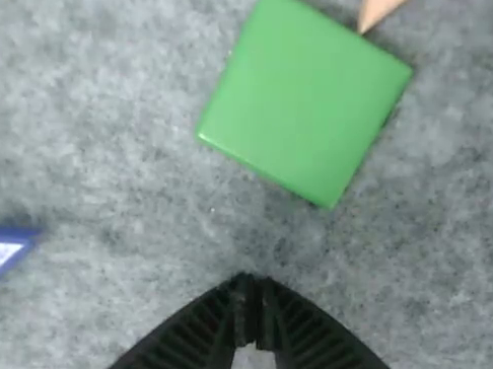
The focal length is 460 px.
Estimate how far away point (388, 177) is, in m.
0.110
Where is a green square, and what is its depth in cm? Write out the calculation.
Location: (305, 93)
Endpoints: (257, 171), (341, 26)
Apparent span = sqrt((341 - 257)^2 + (171 - 26)^2) = 168 px
Actual span ≈ 3.4 cm
Depth = focal length * actual span / apparent span = 460 * 3.4 / 168 = 9.3 cm
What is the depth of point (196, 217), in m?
0.111
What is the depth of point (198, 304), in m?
0.104
